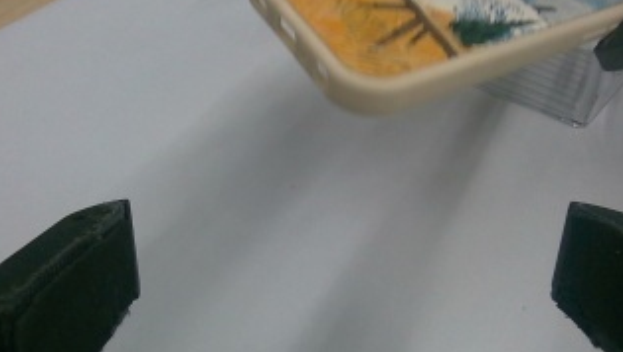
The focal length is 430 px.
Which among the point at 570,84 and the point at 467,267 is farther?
the point at 570,84

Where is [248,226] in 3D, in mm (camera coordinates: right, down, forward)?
(-32, 26, 218)

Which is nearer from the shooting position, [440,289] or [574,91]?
[440,289]

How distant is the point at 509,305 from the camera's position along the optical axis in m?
0.203

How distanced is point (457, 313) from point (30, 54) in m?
0.306

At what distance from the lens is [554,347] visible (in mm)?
192

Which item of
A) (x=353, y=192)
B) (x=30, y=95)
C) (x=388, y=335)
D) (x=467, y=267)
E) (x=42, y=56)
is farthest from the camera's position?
(x=42, y=56)

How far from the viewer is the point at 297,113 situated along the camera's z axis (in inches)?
10.61

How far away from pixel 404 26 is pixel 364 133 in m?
0.128

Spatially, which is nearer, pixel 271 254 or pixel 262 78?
pixel 271 254

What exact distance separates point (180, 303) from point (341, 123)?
141mm

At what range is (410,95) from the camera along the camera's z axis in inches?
4.80

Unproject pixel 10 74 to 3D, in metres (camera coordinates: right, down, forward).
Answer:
(-0.192, -0.065, 0.272)

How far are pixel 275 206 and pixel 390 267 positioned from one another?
0.066 metres

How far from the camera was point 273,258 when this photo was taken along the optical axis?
208 millimetres

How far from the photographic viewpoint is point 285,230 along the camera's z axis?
21.8 centimetres

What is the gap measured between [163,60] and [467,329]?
24.7 cm

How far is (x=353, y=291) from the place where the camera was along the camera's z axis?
0.201 metres

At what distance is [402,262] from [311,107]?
0.115 metres

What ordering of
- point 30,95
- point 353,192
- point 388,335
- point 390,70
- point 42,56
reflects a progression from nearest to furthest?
point 390,70 < point 388,335 < point 353,192 < point 30,95 < point 42,56

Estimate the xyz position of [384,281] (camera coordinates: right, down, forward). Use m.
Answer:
(0.035, 0.051, 0.205)

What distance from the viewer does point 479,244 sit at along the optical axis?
222mm

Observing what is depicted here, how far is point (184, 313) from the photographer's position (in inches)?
7.40
